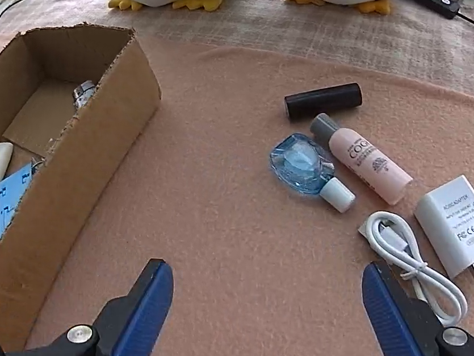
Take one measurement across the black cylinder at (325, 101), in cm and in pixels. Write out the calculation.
True size ≈ 5.3 cm
Opposite edges: (286, 110), (361, 93)
Size in the image = √((361 - 286)² + (110 - 93)²) = 77 px
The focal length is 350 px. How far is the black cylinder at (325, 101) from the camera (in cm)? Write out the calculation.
Depth = focal length · true size / size in the image = 350 · 5.3 / 77 = 24.1 cm
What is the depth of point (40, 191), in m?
0.161
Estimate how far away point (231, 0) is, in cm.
33.2
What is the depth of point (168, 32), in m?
0.316
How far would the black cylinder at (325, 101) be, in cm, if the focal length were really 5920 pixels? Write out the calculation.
Depth = focal length · true size / size in the image = 5920 · 5.3 / 77 = 407.5 cm
